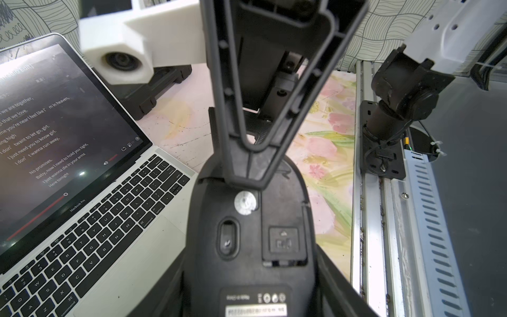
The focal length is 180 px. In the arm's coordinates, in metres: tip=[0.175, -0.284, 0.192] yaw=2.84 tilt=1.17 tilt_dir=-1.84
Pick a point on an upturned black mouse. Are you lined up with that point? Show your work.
Upturned black mouse: pixel (247, 233)
Going straight down, the gripper lands at: (250, 254)
Offset right in the image ≈ 0.001 m
Offset up in the image ≈ 0.001 m
Image right, in the arm's axes = (cos(yaw), sin(yaw)) = (cos(2.84), sin(2.84)) = (-0.955, 0.297)
Image up, in the arm's axes = (-sin(yaw), cos(yaw)) = (-0.297, -0.955)
Move = offset right * image right + offset up * image up = 0.001 * (-0.955, 0.297) + 0.001 * (-0.297, -0.955) = (-0.001, -0.001) m
Target = tip + move = (0.175, -0.284) + (-0.001, -0.001) = (0.174, -0.285) m
Distance to move = sqrt((-0.001)^2 + (-0.001)^2) = 0.001 m
Lined up (within 0.02 m)? 0.001 < 0.02, so yes
